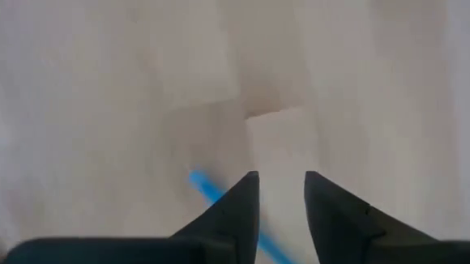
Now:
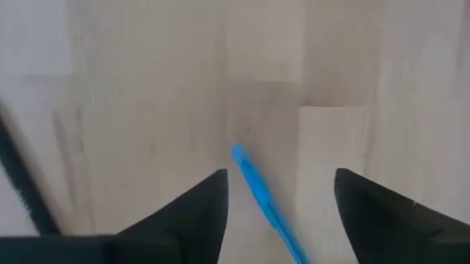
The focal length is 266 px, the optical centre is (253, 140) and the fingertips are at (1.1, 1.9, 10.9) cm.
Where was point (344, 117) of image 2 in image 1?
[289, 119]
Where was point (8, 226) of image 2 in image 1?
out of view
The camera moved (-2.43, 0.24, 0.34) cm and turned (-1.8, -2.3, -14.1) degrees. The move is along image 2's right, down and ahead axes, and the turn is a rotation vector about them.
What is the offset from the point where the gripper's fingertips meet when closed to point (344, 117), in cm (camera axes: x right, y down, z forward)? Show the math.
Same point in image 1: (289, 119)
Lens distortion: small
Corrected for the turn = (289, 119) rotated by (1.8, 2.3, 14.1) degrees = (305, 121)
Disparity in x = 305 - 344 = -39 px
Pixels from centre = 305 - 253 = 52 px
Depth = (focal length · move right - pixels from centre · move ahead) / disparity = (266 · (-2.43) - 52 · 0.34) / (-39) = (-646.38 - 17.68) / (-39) = -664.06 / (-39) = 17.0 cm
Right of the camera = (x - centre x) · depth / focal length = (344 - 253) · 17.0 / 266 = 5.8 cm
Down from the camera = (y - centre y) · depth / focal length = (117 - 140) · 17.0 / 266 = -1.5 cm
Offset = (right, down, depth) - fingertips = (5.8, -1.5, 17.0) - (1.1, 1.9, 10.9) = (4.7, -3.4, 6.1) cm
Would the fingertips close on that exact spot? no
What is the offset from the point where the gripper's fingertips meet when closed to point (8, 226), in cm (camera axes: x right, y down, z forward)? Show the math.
Same point in image 1: out of view, so can't triangulate
Depth by eye ≈ 18.2 cm
Right of the camera ≈ -17.0 cm
Down from the camera ≈ 5.9 cm
Offset = (right, down, depth) - fingertips = (-17.0, 5.9, 18.2) - (1.1, 1.9, 10.9) = (-18.1, 4.0, 7.3) cm
Would the fingertips close on that exact spot? no
